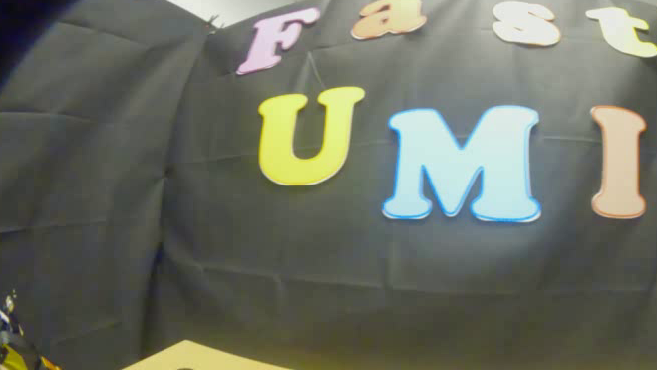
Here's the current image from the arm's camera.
The spot at x=378, y=33 or the spot at x=571, y=57: which one is farther away from the camera?
A: the spot at x=378, y=33
B: the spot at x=571, y=57
A
How far are the spot at x=615, y=154 and the spot at x=571, y=57 from each other?
A: 34 centimetres
B: 20 centimetres
A
Need the farther of the spot at x=203, y=212 and the spot at x=615, y=154 from the camera.
A: the spot at x=615, y=154
B: the spot at x=203, y=212
B
How far into the scene is the spot at x=277, y=341, counting from the camera?
A: 37 centimetres
B: 81 centimetres
C: 55 centimetres
D: 25 centimetres
B
what is distance of the spot at x=428, y=223 to the camera
A: 70 centimetres
B: 43 centimetres
A
Depth of the spot at x=289, y=168 from the viewer?
A: 92 centimetres
B: 48 centimetres
C: 178 centimetres
A
How far is the spot at x=289, y=168 to the spot at x=428, y=223?
A: 27 centimetres
B: 43 centimetres
B
